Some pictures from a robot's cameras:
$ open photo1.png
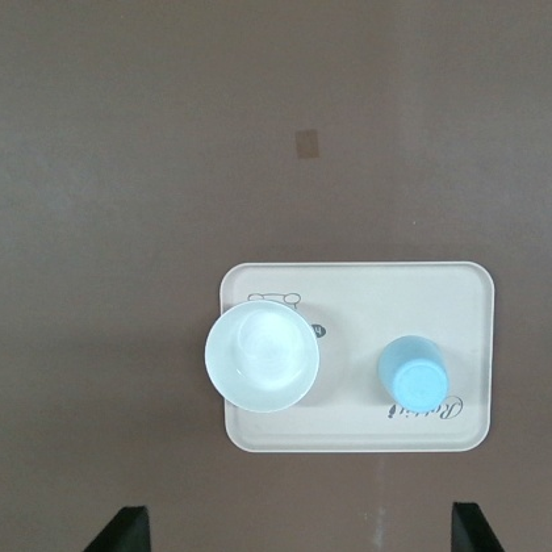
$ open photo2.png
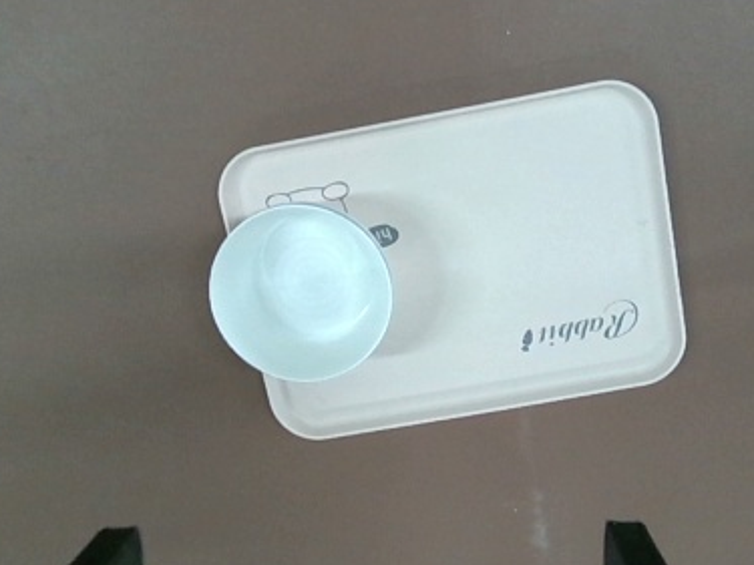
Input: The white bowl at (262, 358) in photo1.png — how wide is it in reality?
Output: Maybe 11.9 cm.
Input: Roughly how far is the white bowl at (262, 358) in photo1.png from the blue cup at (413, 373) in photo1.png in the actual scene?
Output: Best guess: 17.4 cm.
